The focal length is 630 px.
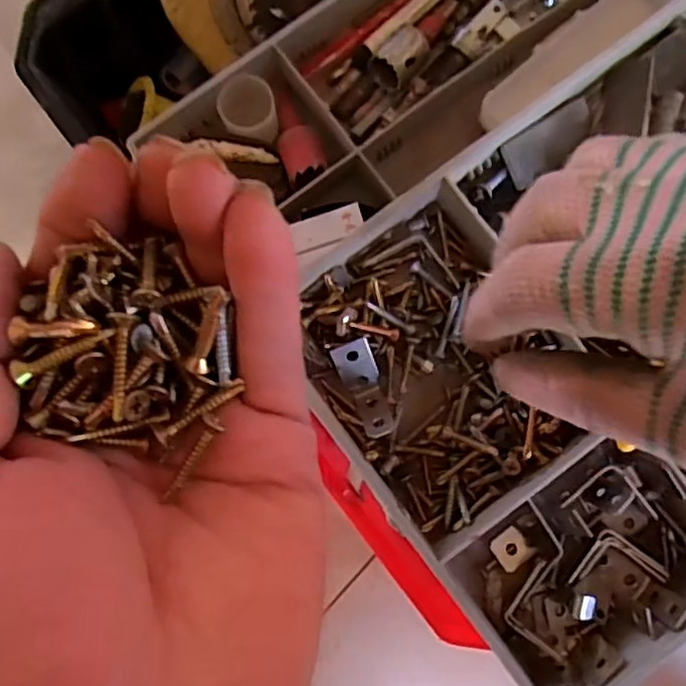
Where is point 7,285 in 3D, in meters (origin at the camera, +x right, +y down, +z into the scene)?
(-0.082, -0.014, 0.154)

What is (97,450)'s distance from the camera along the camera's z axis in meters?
0.155

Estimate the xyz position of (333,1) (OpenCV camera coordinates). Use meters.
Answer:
(-0.006, -0.200, 0.368)

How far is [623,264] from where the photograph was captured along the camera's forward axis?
6.24 inches

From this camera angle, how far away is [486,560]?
0.277 meters

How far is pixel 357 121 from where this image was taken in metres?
0.380

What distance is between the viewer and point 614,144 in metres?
0.192

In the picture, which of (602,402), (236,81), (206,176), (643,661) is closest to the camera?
(206,176)

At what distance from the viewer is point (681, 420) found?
0.170 metres

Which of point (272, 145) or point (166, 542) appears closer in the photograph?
point (166, 542)

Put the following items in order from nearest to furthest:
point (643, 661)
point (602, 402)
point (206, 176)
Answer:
point (206, 176) → point (602, 402) → point (643, 661)

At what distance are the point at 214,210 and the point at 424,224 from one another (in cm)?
16.3

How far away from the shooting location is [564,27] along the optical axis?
14.24 inches

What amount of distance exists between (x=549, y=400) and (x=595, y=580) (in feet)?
0.395

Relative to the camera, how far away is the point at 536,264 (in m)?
0.179

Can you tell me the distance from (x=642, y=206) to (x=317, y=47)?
277 millimetres

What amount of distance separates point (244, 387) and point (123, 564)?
0.165ft

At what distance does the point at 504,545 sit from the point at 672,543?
0.247 ft

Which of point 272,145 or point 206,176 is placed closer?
point 206,176

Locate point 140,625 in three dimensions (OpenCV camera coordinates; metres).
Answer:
(-0.041, 0.057, 0.127)

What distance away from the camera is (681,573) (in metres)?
0.273

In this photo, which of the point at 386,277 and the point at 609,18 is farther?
the point at 609,18
